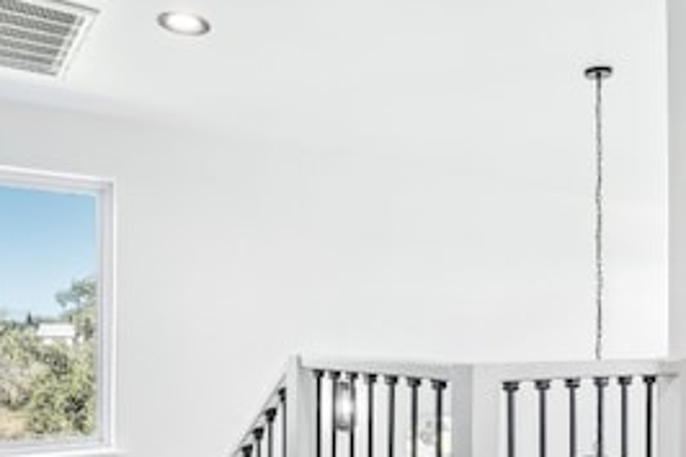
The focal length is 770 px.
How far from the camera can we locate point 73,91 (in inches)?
151

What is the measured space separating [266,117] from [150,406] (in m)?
1.62

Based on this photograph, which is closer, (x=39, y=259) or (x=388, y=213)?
(x=39, y=259)

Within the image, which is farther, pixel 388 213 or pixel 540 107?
pixel 388 213

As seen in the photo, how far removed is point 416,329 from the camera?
498cm

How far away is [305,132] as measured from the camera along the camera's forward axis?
14.4 feet

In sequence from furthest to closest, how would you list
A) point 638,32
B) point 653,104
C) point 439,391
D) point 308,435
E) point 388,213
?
point 388,213 → point 653,104 → point 638,32 → point 308,435 → point 439,391

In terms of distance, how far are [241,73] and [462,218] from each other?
7.24 ft

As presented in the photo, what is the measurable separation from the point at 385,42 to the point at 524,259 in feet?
9.11

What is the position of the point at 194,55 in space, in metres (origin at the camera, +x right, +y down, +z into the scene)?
(-0.57, -0.66, 3.34)

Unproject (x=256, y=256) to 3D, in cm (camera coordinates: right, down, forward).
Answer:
(-47, 18, 451)

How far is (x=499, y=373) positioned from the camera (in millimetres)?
1727

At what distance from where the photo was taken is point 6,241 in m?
4.12

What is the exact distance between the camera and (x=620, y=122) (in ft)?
13.4

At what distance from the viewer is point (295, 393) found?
249 cm

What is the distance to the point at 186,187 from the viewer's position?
4383 mm

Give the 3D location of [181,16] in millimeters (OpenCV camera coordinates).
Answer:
(-546, -721, 2979)

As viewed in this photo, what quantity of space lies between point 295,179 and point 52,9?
1916 mm

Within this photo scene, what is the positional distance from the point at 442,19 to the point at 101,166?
2.09 m

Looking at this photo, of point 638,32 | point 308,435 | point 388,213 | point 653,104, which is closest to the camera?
point 308,435

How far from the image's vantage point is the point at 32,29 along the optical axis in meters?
3.14

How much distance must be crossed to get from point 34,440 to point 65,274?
853mm

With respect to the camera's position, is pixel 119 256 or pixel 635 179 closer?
pixel 119 256
